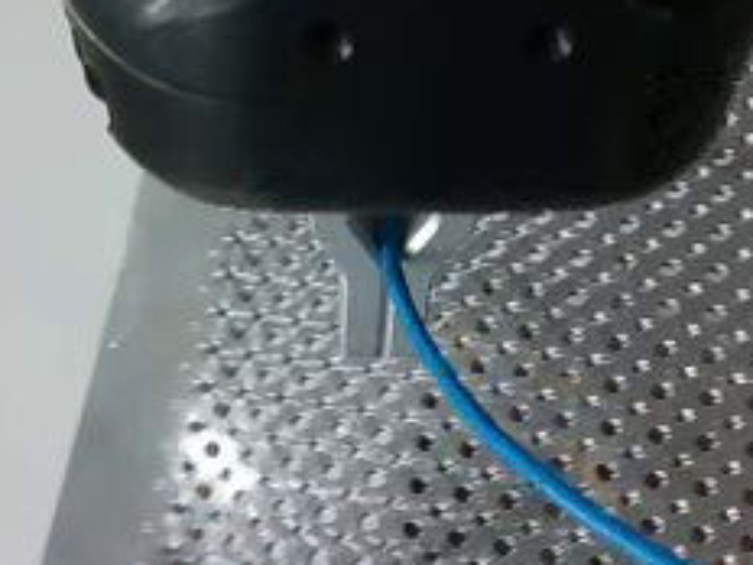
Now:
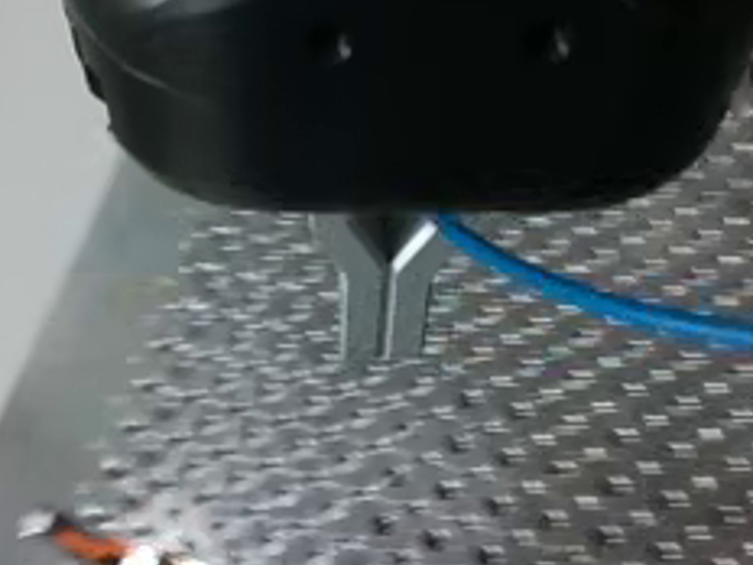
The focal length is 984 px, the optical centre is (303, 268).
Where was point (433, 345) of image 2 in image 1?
[445, 321]
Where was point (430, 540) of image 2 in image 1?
[463, 494]
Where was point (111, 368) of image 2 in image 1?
[166, 376]
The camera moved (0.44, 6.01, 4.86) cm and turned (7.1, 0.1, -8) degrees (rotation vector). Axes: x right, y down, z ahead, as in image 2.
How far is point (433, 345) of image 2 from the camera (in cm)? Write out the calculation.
Same point in image 1: (445, 321)
Lens distortion: small
Corrected for the turn = (445, 321) rotated by (-7.1, -0.1, 8) degrees = (428, 464)
Shift in y = 464 - 345 = 119 px
Pixels from centre = 464 - 268 = 196 px
Depth = (focal length * move down - pixels from centre * move ahead) / shift = (984 * 6.01 - 196 * 4.86) / 119 = (5913.84 - 952.56) / 119 = 4961.28 / 119 = 41.7 cm
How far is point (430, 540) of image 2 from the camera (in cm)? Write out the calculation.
Same point in image 1: (463, 494)
Lens distortion: small
Corrected for the turn = (463, 494) rotated by (-7.1, -0.1, 8) degrees = (424, 647)
Shift in y = 647 - 540 = 107 px
Pixels from centre = 647 - 268 = 379 px
Depth = (focal length * move down - pixels from centre * move ahead) / shift = (984 * 6.01 - 379 * 4.86) / 107 = (5913.84 - 1841.94) / 107 = 4071.9 / 107 = 38.1 cm
